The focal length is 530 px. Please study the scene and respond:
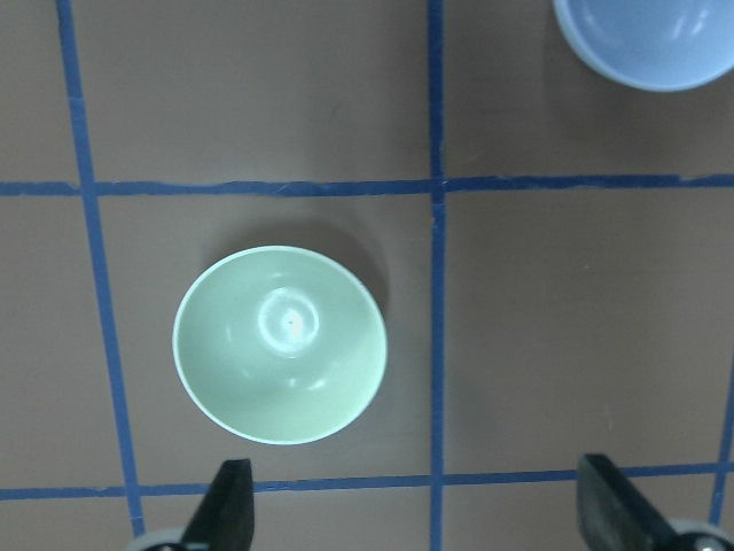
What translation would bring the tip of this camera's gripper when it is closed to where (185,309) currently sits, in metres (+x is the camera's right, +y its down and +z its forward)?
(-0.127, -0.038, 0.171)

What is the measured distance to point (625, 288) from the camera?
402mm

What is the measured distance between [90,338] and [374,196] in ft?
0.761

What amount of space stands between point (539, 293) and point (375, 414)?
15.7 centimetres

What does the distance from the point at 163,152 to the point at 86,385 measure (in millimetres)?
184

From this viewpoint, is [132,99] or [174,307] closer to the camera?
[132,99]

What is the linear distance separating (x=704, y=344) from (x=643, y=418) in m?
0.075

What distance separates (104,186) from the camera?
0.365 metres

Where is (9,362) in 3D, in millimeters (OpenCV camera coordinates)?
(-266, 62, 391)

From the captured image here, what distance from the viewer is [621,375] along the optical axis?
41.9cm

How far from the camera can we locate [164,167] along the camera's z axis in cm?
36.4

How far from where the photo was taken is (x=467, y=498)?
43.9cm

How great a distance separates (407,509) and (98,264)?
1.005ft

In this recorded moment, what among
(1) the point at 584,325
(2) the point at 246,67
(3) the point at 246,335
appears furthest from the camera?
(1) the point at 584,325

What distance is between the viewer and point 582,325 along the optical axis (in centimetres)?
40.8

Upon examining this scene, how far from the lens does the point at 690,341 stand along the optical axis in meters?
0.416

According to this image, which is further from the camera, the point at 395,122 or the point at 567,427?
the point at 567,427

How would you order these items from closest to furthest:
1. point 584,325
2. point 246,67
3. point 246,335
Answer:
point 246,67 → point 246,335 → point 584,325

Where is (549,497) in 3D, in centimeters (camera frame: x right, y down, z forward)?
(15.0, 18.3, 44.3)

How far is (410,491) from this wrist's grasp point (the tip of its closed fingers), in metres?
0.299

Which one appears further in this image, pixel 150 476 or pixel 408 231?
pixel 150 476

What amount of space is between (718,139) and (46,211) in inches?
18.74

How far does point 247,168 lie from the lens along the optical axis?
1.204 feet

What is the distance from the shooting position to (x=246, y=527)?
5.44 inches

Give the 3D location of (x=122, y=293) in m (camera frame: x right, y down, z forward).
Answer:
(-0.178, 0.011, 0.383)

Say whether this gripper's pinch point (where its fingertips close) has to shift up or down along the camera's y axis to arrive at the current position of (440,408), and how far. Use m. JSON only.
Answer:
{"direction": "down", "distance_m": 0.045}

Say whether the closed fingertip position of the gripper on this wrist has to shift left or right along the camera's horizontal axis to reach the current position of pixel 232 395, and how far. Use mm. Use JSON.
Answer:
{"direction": "left", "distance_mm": 107}
